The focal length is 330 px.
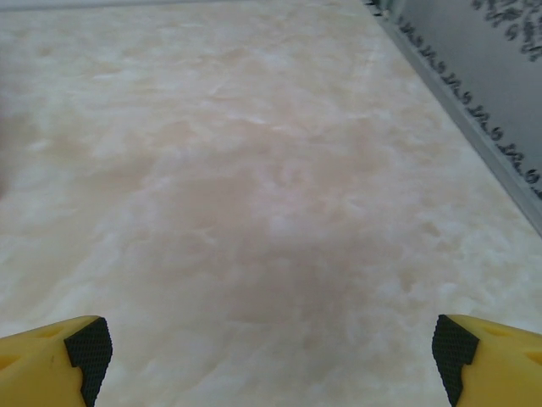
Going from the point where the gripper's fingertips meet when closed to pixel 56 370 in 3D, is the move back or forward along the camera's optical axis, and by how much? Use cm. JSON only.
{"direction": "back", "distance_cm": 2.2}

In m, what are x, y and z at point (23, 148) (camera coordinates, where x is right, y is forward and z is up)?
(-0.194, 0.258, 0.046)

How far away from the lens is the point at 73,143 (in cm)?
26.5

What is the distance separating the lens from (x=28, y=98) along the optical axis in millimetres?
289

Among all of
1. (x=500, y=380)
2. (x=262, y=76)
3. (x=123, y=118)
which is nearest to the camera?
(x=500, y=380)

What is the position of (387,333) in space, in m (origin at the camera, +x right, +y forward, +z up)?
(0.070, 0.198, -0.076)

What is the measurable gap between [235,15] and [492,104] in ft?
1.004

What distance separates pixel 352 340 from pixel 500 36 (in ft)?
1.127

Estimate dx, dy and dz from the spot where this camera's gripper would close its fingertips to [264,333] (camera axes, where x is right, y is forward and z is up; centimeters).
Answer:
(-0.4, 10.0, -3.8)

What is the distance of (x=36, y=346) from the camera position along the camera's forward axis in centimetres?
7.2

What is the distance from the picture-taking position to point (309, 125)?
29.4cm

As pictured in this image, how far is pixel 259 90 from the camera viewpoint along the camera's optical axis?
31.7cm

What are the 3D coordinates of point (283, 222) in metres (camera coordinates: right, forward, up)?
(0.009, 0.237, -0.011)

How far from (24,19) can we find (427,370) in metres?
0.492

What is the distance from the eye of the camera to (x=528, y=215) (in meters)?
0.256

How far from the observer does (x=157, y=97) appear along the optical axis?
0.301 m

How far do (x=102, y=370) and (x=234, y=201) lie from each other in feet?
0.532

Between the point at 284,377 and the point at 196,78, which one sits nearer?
the point at 284,377

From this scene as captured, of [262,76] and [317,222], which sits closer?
[317,222]

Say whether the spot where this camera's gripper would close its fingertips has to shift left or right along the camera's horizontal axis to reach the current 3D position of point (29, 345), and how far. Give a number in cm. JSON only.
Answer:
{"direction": "left", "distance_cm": 5.4}

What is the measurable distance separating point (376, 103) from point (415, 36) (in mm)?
218

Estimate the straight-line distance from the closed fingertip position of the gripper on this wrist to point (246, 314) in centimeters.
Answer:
11.1

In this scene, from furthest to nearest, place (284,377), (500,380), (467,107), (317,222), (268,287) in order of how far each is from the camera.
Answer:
(467,107) → (317,222) → (268,287) → (284,377) → (500,380)

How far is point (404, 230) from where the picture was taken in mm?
240

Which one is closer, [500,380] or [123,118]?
[500,380]

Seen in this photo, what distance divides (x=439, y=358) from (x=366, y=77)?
307 mm

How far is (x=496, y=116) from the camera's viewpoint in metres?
0.349
